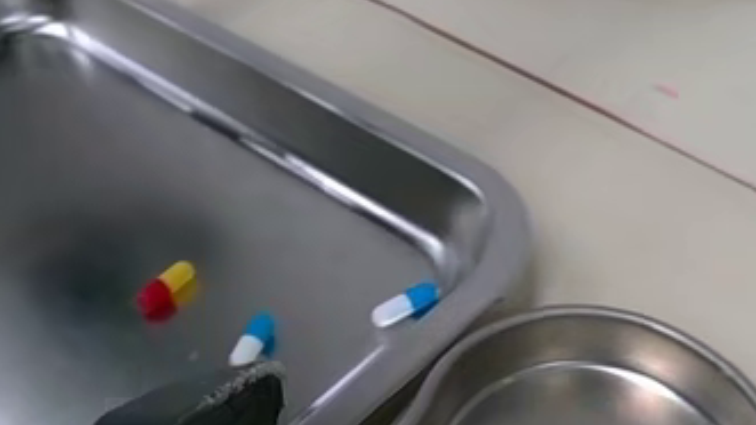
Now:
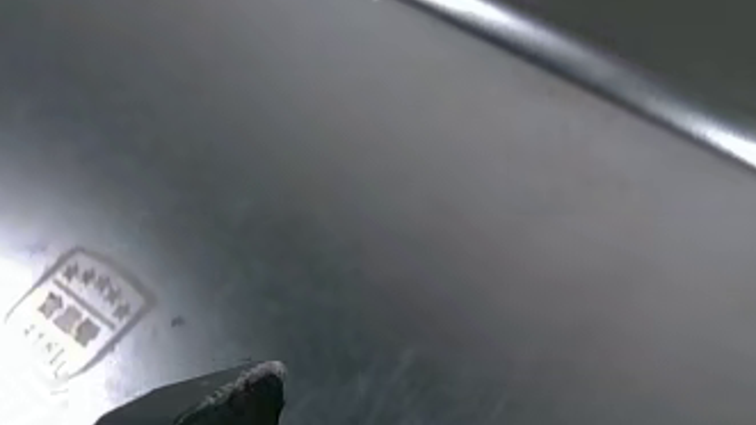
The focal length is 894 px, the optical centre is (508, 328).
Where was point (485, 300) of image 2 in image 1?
[216, 247]
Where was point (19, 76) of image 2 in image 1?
[28, 149]
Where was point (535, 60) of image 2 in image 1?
[270, 160]
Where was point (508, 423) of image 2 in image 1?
[211, 288]
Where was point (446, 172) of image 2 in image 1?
[216, 200]
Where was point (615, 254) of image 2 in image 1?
[278, 235]
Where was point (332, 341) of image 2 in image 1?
[147, 257]
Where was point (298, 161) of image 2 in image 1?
[151, 192]
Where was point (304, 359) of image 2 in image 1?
[133, 263]
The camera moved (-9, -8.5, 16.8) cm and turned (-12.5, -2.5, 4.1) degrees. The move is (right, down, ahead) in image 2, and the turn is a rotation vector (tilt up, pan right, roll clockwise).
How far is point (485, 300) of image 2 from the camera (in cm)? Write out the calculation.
Match in image 1: (216, 247)
Lens distortion: small
Corrected for the turn = (216, 247) rotated by (12.5, 2.5, -4.1) degrees = (235, 67)
Disparity in x = 235 - 485 = -250 px
Pixels from centre = 235 - 508 = -273 px
Depth = (focal length × move right - pixels from centre × move ahead) / disparity = (894 × (-9) - (-273) × 16.8) / (-250) = (-8046 - (-4586.4)) / (-250) = -3459.6 / (-250) = 13.8 cm
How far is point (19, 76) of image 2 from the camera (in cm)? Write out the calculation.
Match in image 1: (28, 149)
Lens distortion: small
Corrected for the turn = (28, 149) rotated by (12.5, 2.5, -4.1) degrees = (29, -23)
Disparity in y = -23 - 76 = -99 px
Pixels from centre = -23 - 328 = -351 px
Depth = (focal length × move down - pixels from centre × move ahead) / disparity = (894 × (-8.5) - (-351) × 16.8) / (-99) = (-7599 - (-5896.8)) / (-99) = -1702.2 / (-99) = 17.2 cm
